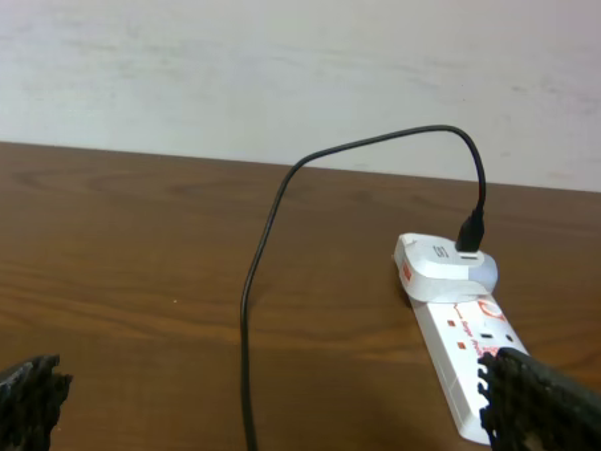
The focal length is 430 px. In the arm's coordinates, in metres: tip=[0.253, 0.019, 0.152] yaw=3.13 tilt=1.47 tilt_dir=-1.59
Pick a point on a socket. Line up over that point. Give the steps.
Socket: pixel (459, 358)
Going straight down, the gripper lands: below the picture
Error right in the picture ≈ 0.141 m
Error up in the picture ≈ 0.150 m
Picture right, in the arm's axes = (cos(yaw), sin(yaw)) = (cos(3.13), sin(3.13)) = (-1.000, 0.012)
Picture up, in the arm's axes = (-sin(yaw), cos(yaw)) = (-0.012, -1.000)
Move = error right × picture right + error up × picture up = 0.141 × (-1.000, 0.012) + 0.150 × (-0.012, -1.000) = (-0.143, -0.148) m
New position = tip + move = (0.253, 0.019) + (-0.143, -0.148) = (0.110, -0.129) m
Distance to move = √((-0.143)² + (-0.148)²) = 0.206 m
Lined up before the move (within 0.02 m)? 0.206 ≥ 0.02, so no
